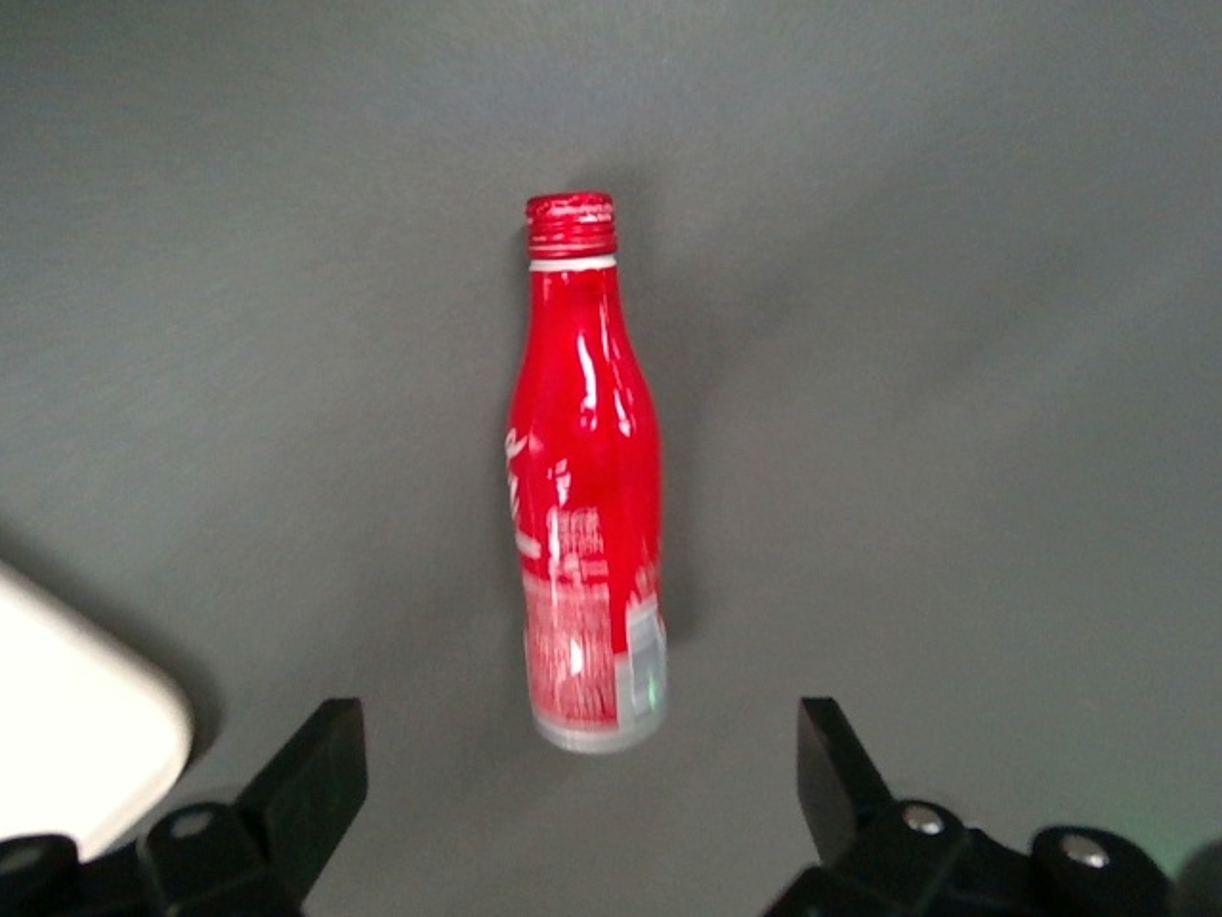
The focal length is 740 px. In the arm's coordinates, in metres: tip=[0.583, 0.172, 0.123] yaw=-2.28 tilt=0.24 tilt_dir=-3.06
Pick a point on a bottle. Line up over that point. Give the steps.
Bottle: pixel (583, 537)
Spot straight below the gripper: (544, 556)
Gap right in the image: about 0.013 m
Gap up in the image: about 0.007 m
Image right, in the arm's axes = (cos(yaw), sin(yaw)) = (cos(-2.28), sin(-2.28)) = (-0.651, -0.759)
Image up, in the arm's axes = (-sin(yaw), cos(yaw)) = (0.759, -0.651)
Move = gap right * image right + gap up * image up = 0.013 * (-0.651, -0.759) + 0.007 * (0.759, -0.651) = (-0.003, -0.014) m
Target = tip + move = (0.583, 0.172) + (-0.003, -0.014) = (0.580, 0.158) m
Length of the move = sqrt((-0.003)^2 + (-0.014)^2) = 0.014 m
Lined up before the move (within 0.02 m)? 0.014 < 0.02, so yes
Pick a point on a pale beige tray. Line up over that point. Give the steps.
Pale beige tray: pixel (77, 717)
Spot straight below the gripper: (544, 556)
Gap right in the image: about -0.167 m
Gap up in the image: about -0.065 m
Image right, in the arm's axes = (cos(yaw), sin(yaw)) = (cos(-2.28), sin(-2.28)) = (-0.651, -0.759)
Image up, in the arm's axes = (-sin(yaw), cos(yaw)) = (0.759, -0.651)
Move = gap right * image right + gap up * image up = -0.167 * (-0.651, -0.759) + (-0.065) * (0.759, -0.651) = (0.059, 0.169) m
Target = tip + move = (0.583, 0.172) + (0.059, 0.169) = (0.642, 0.341) m
Length of the move = sqrt(0.059^2 + 0.169^2) = 0.179 m
Lined up before the move (within 0.02 m)? 0.179 >= 0.02, so no
